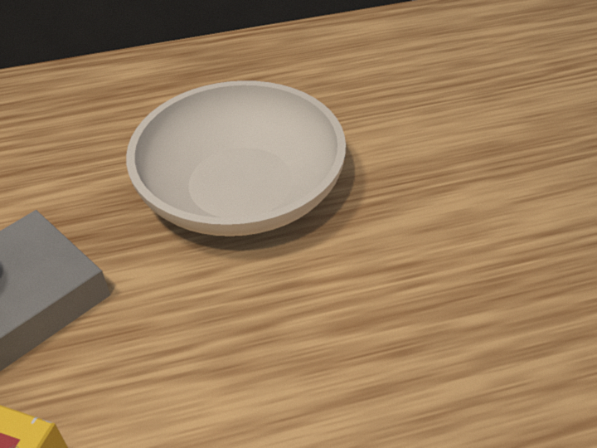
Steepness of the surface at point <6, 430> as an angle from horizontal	0°
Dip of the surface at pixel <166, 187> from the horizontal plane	32°
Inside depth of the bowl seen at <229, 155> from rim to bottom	2.7 cm
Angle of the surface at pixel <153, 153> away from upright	40°
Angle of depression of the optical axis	46°
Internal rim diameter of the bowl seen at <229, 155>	11.1 cm
